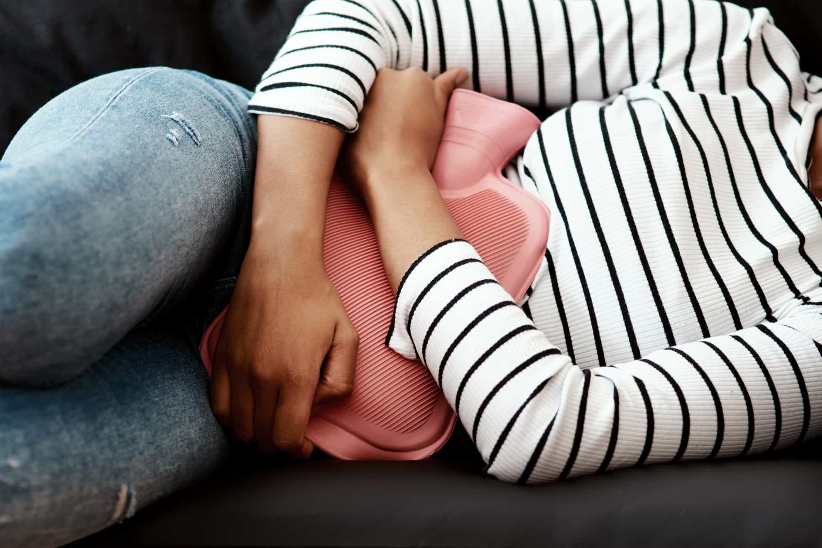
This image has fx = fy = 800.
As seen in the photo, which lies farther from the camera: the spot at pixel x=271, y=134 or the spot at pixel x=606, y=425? the spot at pixel x=271, y=134
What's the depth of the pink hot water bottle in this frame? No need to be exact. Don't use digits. five hundred fifty-nine millimetres
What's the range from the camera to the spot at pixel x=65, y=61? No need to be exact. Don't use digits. seven hundred sixteen millimetres
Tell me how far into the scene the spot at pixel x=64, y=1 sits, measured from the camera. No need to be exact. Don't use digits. seven hundred twenty-one millimetres
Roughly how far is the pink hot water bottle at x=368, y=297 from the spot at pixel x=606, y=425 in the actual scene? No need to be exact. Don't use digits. one hundred seventy-six millimetres
